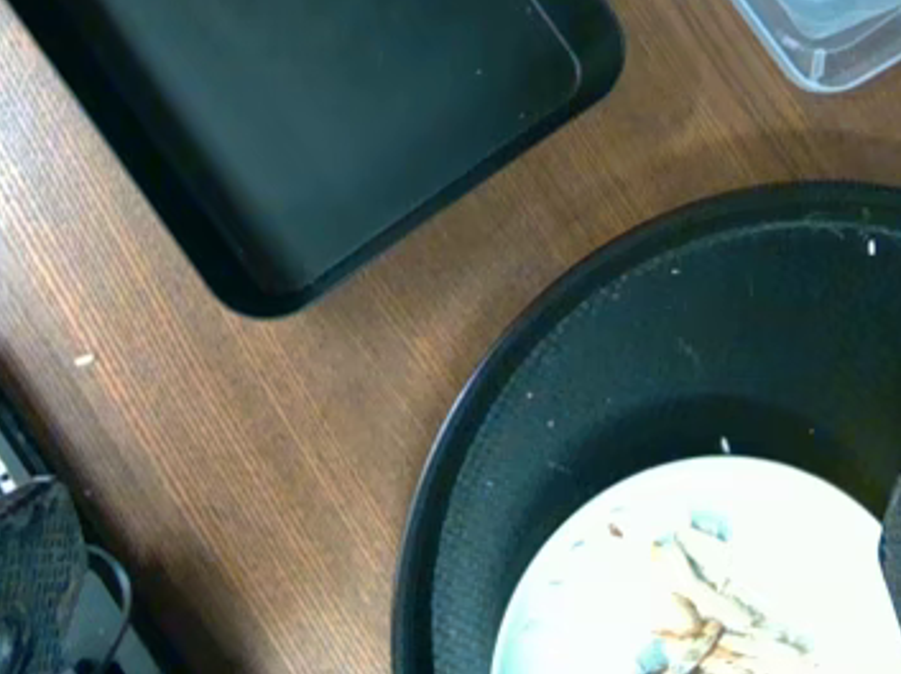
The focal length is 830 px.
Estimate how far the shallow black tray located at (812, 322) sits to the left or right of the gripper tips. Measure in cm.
14.3 centimeters right.
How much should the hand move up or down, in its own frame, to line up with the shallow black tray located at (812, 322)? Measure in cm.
12.6 centimeters down.
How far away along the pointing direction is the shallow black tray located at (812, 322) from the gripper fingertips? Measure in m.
0.239 meters.
